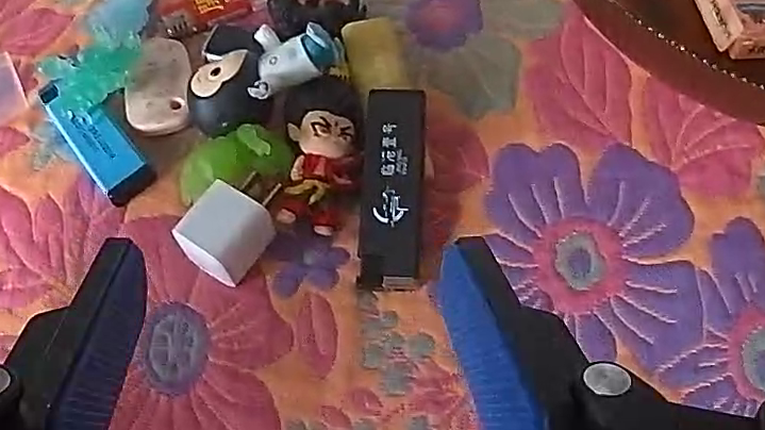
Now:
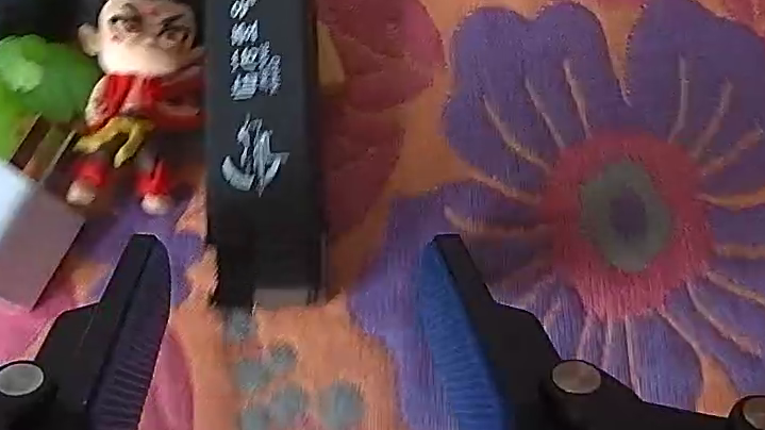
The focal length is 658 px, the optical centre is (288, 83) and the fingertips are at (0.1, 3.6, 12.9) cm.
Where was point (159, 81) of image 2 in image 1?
[331, 161]
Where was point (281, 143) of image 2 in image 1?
[404, 203]
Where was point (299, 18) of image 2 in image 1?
[419, 139]
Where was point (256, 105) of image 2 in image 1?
[393, 181]
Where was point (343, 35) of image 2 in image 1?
[433, 151]
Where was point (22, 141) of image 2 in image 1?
[246, 184]
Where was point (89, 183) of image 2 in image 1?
[292, 212]
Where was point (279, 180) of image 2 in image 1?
[401, 222]
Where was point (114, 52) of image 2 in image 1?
[311, 142]
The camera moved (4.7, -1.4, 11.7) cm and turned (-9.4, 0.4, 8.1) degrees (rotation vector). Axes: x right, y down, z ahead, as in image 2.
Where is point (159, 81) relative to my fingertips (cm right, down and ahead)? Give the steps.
Match in image 1: (331, 161)
Lens distortion: small
With the camera's turn undone = (331, 161) rotated by (9.4, -0.4, -8.1) degrees = (329, 47)
Parallax in x = 329 - 159 = 170 px
Pixels from centre = 329 - 288 = 41 px
Depth = (focal length * move right - pixels from centre * move ahead) / parallax = (658 * 4.7 - 41 * 11.7) / 170 = (3092.6 - 479.7) / 170 = 2612.9 / 170 = 15.4 cm
Right of the camera = (x - centre x) * depth / focal length = (159 - 288) * 15.4 / 658 = -3.0 cm
Down from the camera = (y - centre y) * depth / focal length = (81 - 83) * 15.4 / 658 = 0.0 cm
Offset = (right, down, depth) - fingertips = (-3.0, 0.0, 15.4) - (0.1, 3.6, 12.9) = (-3.1, -3.6, 2.5) cm
Between the fingers? no
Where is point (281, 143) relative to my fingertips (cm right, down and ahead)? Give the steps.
Match in image 1: (404, 203)
Lens distortion: small
With the camera's turn undone = (404, 203) rotated by (9.4, -0.4, -8.1) degrees = (406, 77)
Parallax in x = 406 - 281 = 125 px
Pixels from centre = 406 - 288 = 118 px
Depth = (focal length * move right - pixels from centre * move ahead) / parallax = (658 * 4.7 - 118 * 11.7) / 125 = (3092.6 - 1380.6) / 125 = 1712 / 125 = 13.7 cm
Right of the camera = (x - centre x) * depth / focal length = (281 - 288) * 13.7 / 658 = -0.1 cm
Down from the camera = (y - centre y) * depth / focal length = (143 - 83) * 13.7 / 658 = 1.2 cm
Offset = (right, down, depth) - fingertips = (-0.1, 1.2, 13.7) - (0.1, 3.6, 12.9) = (-0.2, -2.4, 0.8) cm
Between the fingers? no
